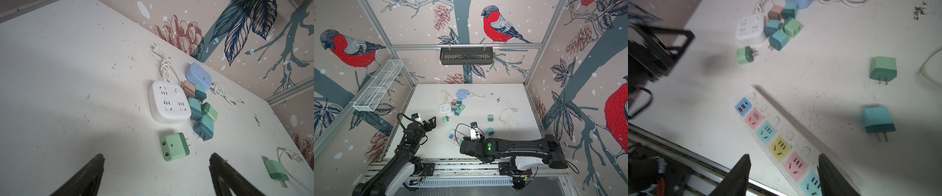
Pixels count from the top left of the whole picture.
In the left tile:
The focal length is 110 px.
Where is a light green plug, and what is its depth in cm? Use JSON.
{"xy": [175, 146], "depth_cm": 20.2}
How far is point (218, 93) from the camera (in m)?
0.451
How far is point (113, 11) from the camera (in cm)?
41.9
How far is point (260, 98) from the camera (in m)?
0.747
